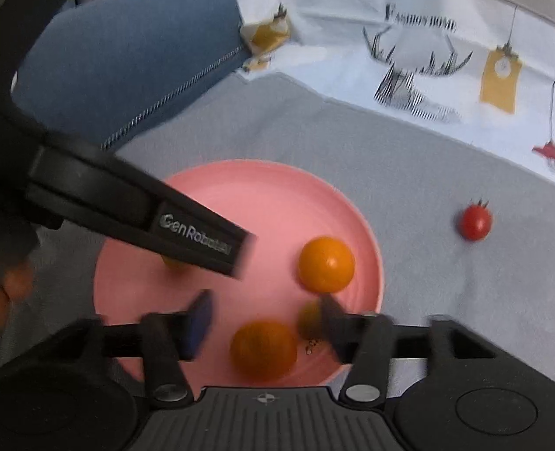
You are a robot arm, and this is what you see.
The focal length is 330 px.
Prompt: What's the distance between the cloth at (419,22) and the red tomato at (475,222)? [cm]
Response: Roughly 34.6cm.

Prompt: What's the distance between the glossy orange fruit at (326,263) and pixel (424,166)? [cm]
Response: Roughly 18.8cm.

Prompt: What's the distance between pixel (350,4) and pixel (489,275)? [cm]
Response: Roughly 45.0cm.

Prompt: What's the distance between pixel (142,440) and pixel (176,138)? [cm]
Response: Roughly 30.9cm.

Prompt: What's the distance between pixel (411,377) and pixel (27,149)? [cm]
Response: Roughly 21.5cm.

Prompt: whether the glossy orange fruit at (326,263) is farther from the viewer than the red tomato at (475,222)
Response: No.

